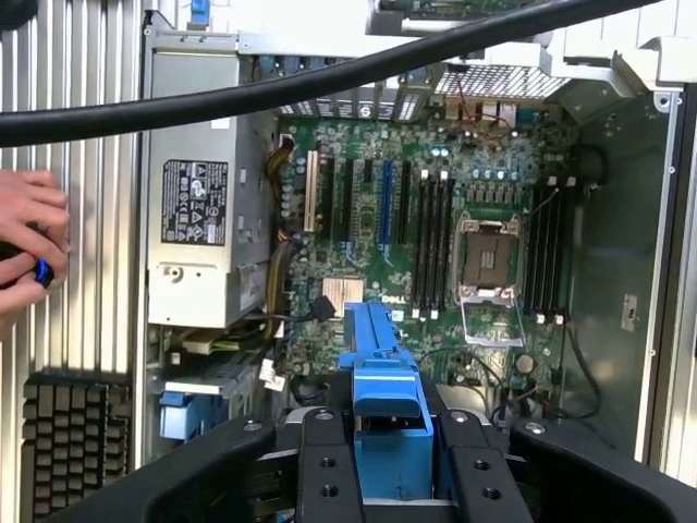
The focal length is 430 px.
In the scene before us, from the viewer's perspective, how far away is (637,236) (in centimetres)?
35.1

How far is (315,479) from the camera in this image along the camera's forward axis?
8.0 centimetres

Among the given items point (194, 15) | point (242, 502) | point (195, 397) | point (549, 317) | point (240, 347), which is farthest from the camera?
point (549, 317)

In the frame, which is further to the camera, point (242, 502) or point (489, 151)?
point (489, 151)

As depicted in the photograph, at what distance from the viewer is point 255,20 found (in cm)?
47.6

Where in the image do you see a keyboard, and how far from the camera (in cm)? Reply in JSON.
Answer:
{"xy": [72, 437], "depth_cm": 48.7}

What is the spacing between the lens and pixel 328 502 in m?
0.07

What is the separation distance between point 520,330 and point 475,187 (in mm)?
168

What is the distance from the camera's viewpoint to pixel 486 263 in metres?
0.48

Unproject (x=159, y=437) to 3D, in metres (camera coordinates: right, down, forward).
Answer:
(-0.168, 0.153, 0.380)

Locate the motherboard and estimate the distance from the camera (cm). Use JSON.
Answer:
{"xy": [435, 218], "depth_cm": 47.2}

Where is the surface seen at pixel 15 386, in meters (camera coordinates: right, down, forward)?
(-0.410, 0.148, 0.522)

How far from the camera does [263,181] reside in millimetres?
421

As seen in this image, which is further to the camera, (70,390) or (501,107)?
(70,390)

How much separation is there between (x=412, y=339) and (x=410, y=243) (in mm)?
108

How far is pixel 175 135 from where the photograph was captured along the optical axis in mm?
326

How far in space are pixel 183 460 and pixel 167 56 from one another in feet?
1.06

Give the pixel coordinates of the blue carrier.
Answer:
(382,360)

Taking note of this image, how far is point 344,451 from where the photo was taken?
9.0cm

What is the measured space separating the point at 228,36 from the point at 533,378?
455 mm
